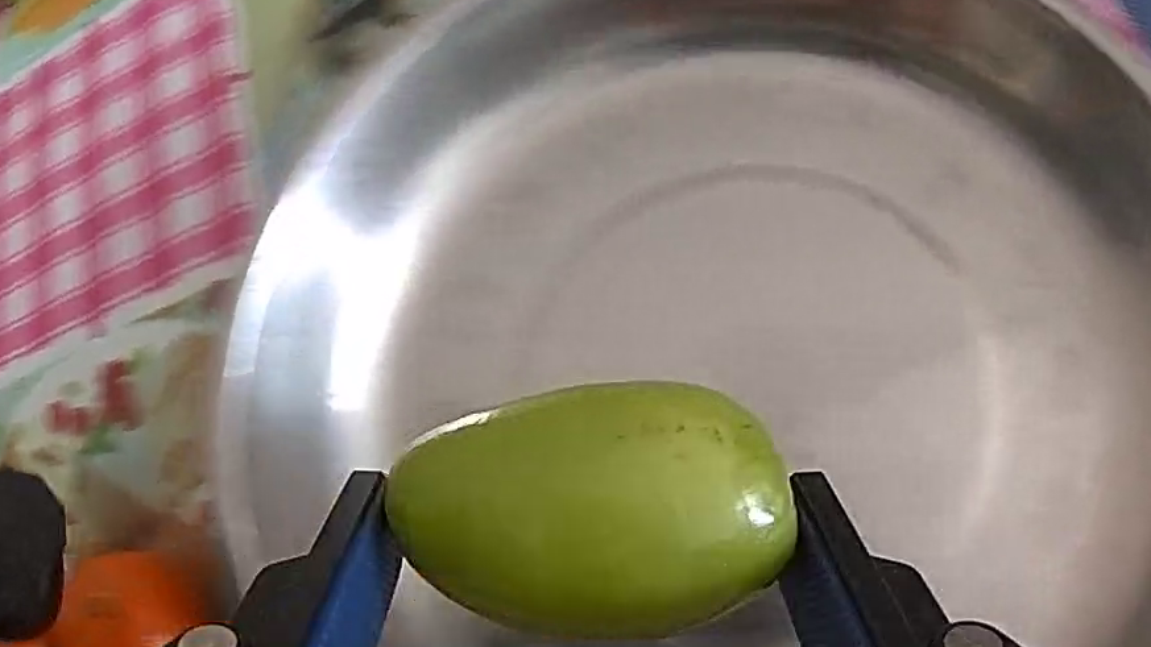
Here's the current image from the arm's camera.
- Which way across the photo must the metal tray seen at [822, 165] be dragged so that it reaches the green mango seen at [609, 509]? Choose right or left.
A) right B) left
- B
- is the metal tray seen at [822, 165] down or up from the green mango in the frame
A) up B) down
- A
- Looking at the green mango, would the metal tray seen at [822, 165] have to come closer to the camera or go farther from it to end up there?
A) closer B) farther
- A
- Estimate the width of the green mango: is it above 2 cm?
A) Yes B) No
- A
